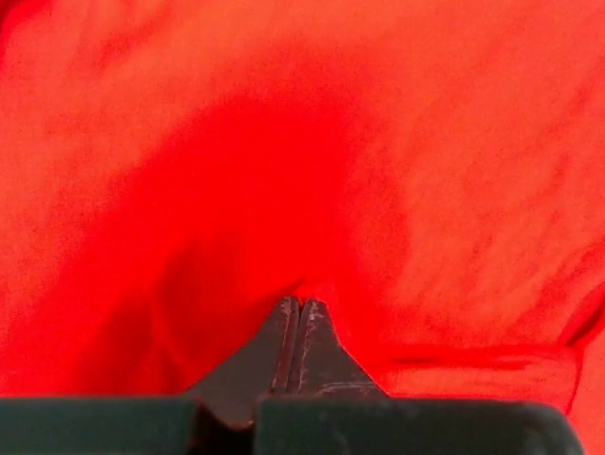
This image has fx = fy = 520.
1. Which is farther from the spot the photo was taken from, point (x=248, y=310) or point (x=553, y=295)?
Of point (x=248, y=310) and point (x=553, y=295), the one farther from the camera is point (x=553, y=295).
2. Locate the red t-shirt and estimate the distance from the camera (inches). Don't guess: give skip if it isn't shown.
(x=436, y=134), 7 inches
